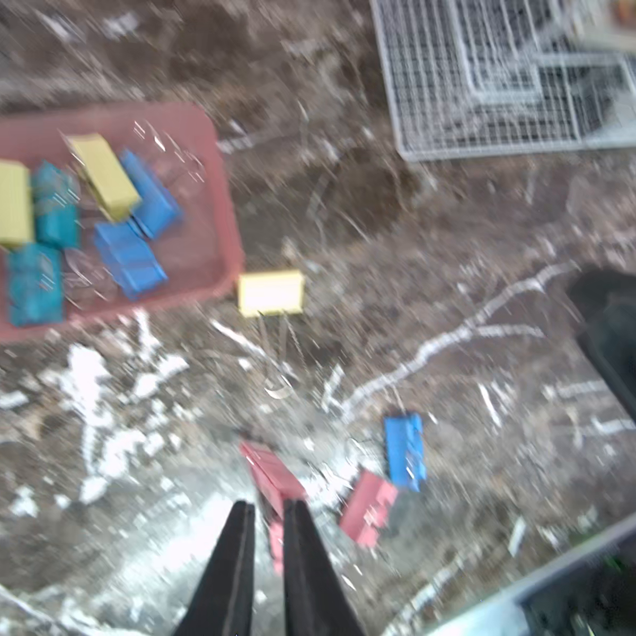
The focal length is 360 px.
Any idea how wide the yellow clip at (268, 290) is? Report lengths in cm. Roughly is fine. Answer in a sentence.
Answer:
I'd put it at 3 centimetres.
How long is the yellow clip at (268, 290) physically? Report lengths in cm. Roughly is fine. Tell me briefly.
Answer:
Best guess, 5 centimetres.
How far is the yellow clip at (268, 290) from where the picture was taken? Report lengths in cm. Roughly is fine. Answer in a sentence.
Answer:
It's about 29 centimetres away.
